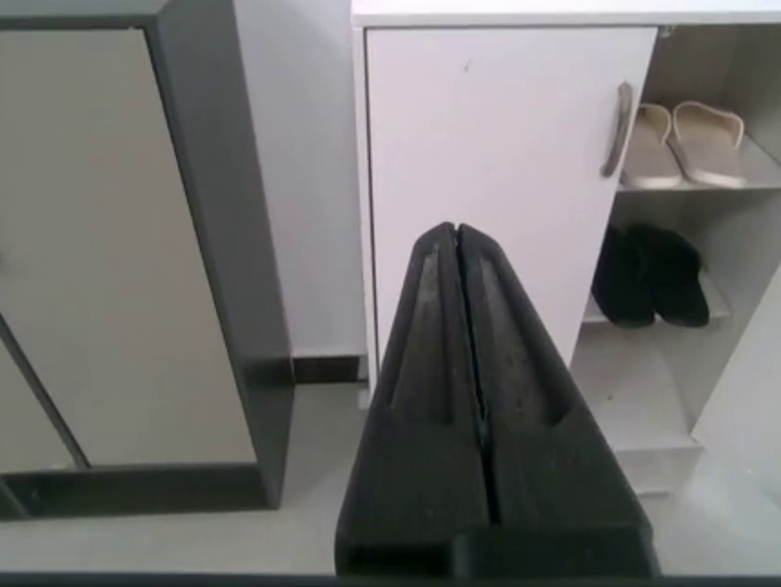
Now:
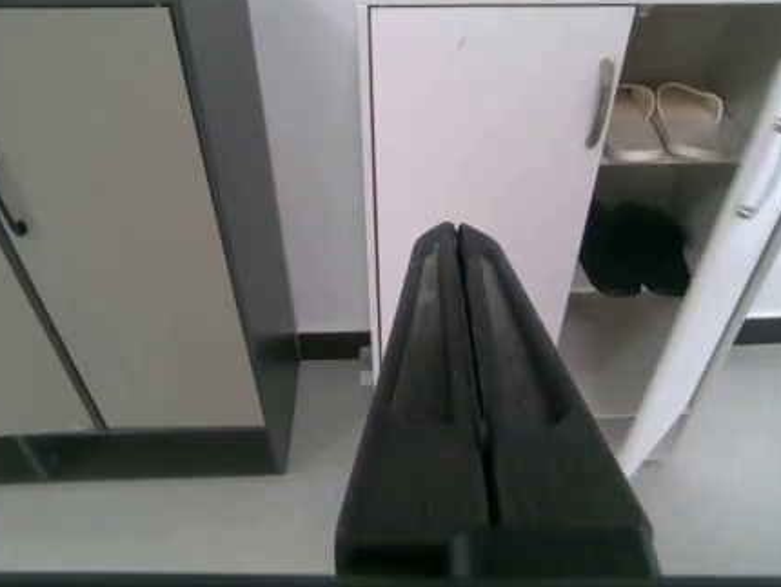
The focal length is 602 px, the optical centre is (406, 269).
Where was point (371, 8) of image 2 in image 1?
[367, 29]
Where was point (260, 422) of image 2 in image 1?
[251, 457]
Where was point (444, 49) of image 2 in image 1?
[447, 74]
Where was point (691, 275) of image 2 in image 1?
[711, 303]
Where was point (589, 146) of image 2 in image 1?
[605, 175]
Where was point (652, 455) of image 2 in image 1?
[665, 487]
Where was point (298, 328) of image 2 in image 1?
[293, 351]
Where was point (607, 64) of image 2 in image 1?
[626, 89]
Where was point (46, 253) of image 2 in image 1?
[18, 289]
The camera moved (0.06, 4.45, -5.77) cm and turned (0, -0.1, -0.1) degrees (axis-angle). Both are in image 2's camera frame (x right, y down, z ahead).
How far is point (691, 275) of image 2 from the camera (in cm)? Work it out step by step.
Same point in image 1: (711, 303)
Lens distortion: small
With the camera's turn undone = (711, 303) rotated by (0, 0.1, 0.1) degrees = (712, 304)
Parallax in y = 304 − 275 = 29 px
Pixels from centre = 304 − 269 = 35 px
Depth = (focal length × move down − pixels from centre × move ahead) / parallax = (602 × 4.45 − 35 × (-5.77)) / 29 = (2678.9 − (-201.95)) / 29 = 2880.85 / 29 = 99.3 cm
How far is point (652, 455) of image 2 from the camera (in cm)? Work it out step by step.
Same point in image 1: (665, 487)
Lens distortion: small
With the camera's turn undone = (665, 487) rotated by (0, 0.1, 0.1) degrees = (666, 488)
Parallax in y = 488 − 455 = 33 px
Pixels from centre = 488 − 269 = 219 px
Depth = (focal length × move down − pixels from centre × move ahead) / parallax = (602 × 4.45 − 219 × (-5.77)) / 33 = (2678.9 − (-1263.63)) / 33 = 3942.53 / 33 = 119.5 cm
